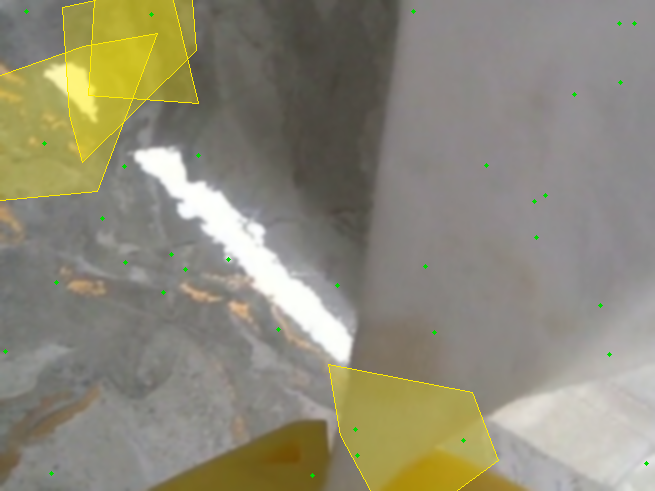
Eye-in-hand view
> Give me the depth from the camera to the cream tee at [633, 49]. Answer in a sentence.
The camera sees the cream tee at [633, 49] at a depth of 11.4 cm.
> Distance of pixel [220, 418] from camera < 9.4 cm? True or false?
False.
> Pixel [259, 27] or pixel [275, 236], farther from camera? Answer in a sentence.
In terms of distance to the camera, between pixel [259, 27] and pixel [275, 236] the larger belongs to pixel [275, 236].
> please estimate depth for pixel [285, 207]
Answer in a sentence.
Pixel [285, 207] sits 12.1 cm from the camera.
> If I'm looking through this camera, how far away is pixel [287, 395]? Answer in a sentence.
The camera sees pixel [287, 395] at a depth of 14.6 cm.
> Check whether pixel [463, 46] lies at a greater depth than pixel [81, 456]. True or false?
False.
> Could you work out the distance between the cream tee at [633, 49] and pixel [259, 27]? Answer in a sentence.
As the crow flies, the cream tee at [633, 49] to pixel [259, 27] is 6.3 cm.
